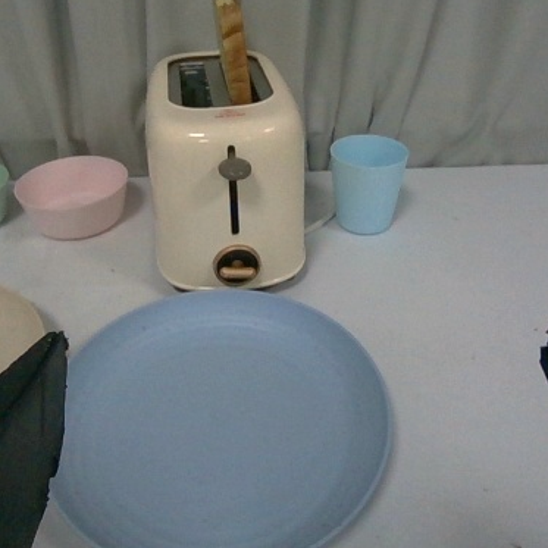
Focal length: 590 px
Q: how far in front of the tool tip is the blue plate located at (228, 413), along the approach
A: Still 20 centimeters.
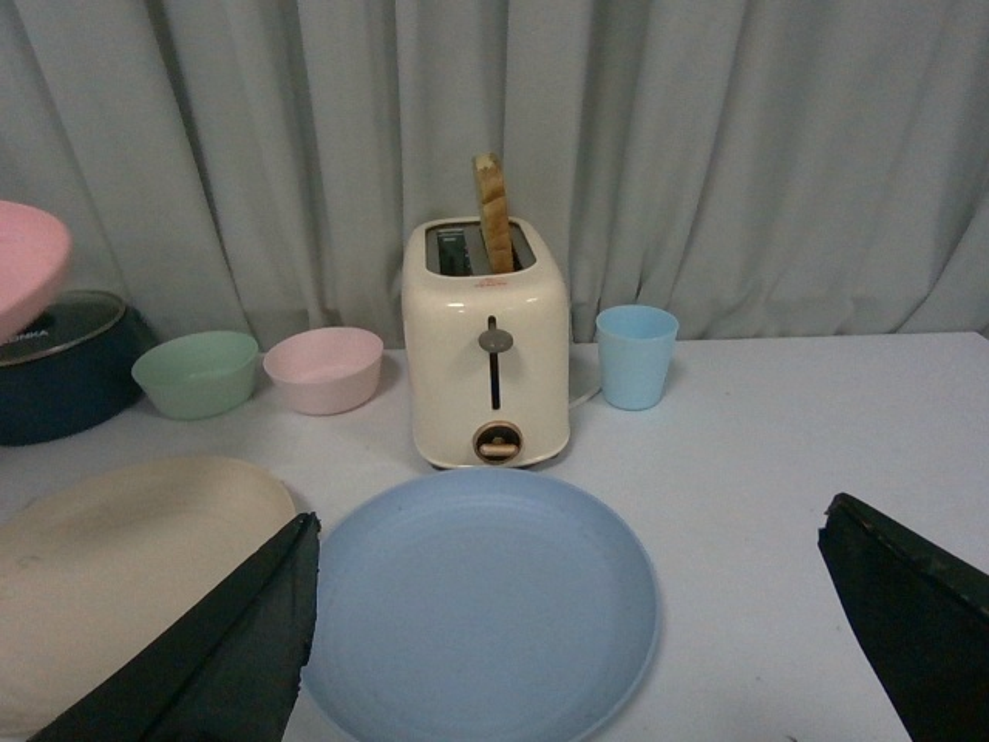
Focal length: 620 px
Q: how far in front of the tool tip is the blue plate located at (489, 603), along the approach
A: Still 19 centimeters.
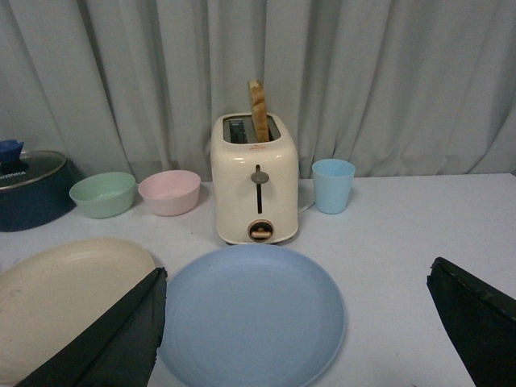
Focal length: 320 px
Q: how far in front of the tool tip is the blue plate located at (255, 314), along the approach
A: Still 19 centimeters.
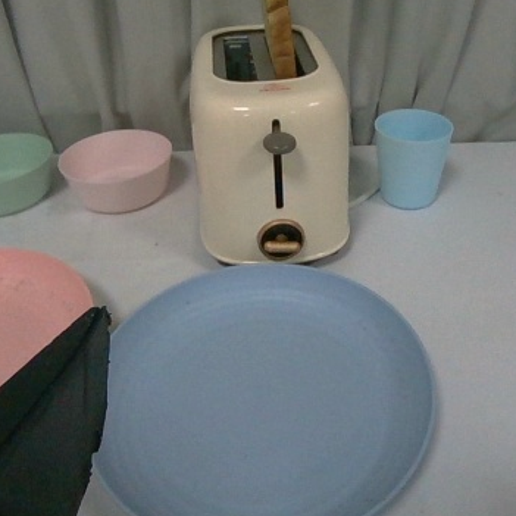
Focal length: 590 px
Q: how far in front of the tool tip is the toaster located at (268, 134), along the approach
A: Still 32 centimeters.
